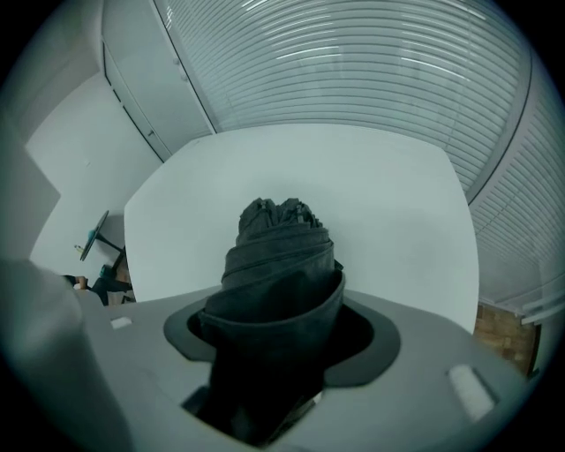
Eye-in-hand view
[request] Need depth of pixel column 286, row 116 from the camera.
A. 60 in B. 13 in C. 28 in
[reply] B
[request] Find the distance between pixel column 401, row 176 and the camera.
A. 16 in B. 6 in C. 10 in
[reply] B
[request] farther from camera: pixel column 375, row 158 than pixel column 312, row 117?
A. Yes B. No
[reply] B
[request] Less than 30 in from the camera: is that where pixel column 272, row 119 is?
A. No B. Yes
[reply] B
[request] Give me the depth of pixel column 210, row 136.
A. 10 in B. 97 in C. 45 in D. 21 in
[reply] D
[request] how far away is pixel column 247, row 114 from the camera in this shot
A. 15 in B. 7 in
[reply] A
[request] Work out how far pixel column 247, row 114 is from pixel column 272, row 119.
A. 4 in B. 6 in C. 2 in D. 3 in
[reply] A
